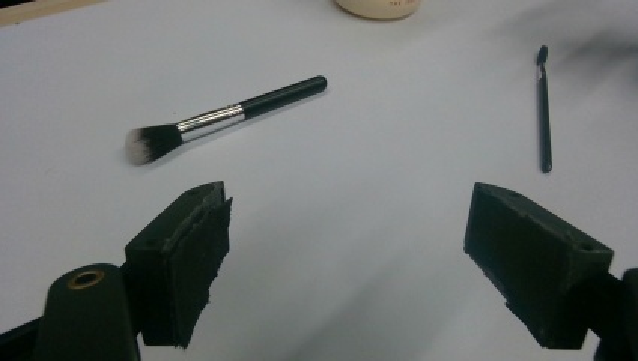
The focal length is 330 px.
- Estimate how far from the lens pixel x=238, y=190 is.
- Around 19.7 centimetres.
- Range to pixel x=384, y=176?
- Pixel x=384, y=176 sits about 21.0 centimetres away.
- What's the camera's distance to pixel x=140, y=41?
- 29.5 centimetres.
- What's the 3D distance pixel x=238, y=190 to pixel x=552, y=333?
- roughly 16.3 centimetres
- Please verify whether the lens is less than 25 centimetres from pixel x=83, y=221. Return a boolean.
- true
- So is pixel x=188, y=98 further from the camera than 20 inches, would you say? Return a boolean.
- false
